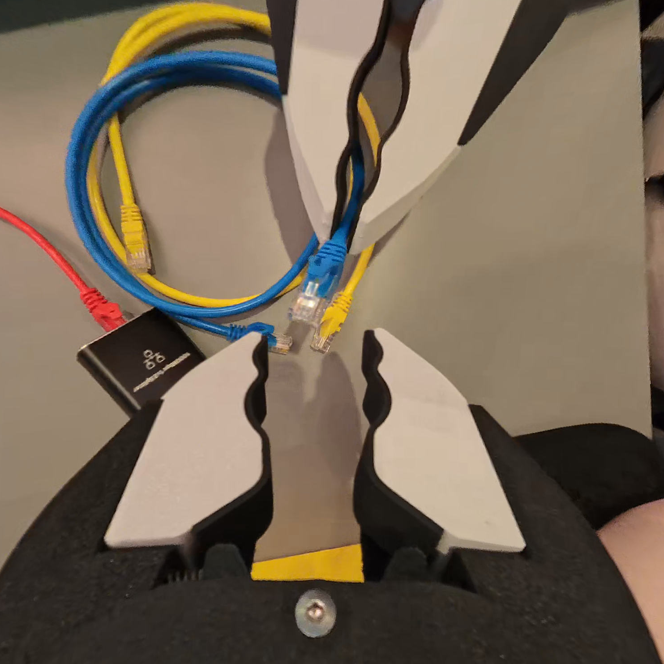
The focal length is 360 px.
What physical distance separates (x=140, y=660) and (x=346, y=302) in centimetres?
20.0

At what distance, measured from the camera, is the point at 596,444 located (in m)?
0.242

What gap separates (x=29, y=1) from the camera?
0.216 m

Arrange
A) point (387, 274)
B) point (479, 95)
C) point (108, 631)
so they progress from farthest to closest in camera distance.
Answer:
point (387, 274) → point (479, 95) → point (108, 631)

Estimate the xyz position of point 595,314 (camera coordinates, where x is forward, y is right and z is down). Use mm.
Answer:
(253, 178, -11)

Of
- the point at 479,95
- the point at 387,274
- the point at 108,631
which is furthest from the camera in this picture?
the point at 387,274

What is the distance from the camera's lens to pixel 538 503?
0.068 metres

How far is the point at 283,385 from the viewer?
240mm

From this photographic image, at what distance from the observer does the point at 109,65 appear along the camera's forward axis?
0.707 feet

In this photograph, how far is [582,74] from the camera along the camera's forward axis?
24.2cm

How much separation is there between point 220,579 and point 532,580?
0.159 ft

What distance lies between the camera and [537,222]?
246mm

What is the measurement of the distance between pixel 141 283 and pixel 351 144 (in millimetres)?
163

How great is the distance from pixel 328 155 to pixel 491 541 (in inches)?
5.08

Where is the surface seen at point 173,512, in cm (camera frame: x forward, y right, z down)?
(6.2, -2.9, 3.3)

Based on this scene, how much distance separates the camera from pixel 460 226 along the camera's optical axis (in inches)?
9.55

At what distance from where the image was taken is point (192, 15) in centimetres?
21.1

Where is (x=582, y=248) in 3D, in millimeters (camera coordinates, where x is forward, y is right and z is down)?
(249, 165, -54)

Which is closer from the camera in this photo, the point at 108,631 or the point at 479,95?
the point at 108,631

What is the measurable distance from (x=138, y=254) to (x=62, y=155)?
0.256ft

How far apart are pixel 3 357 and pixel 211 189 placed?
172mm
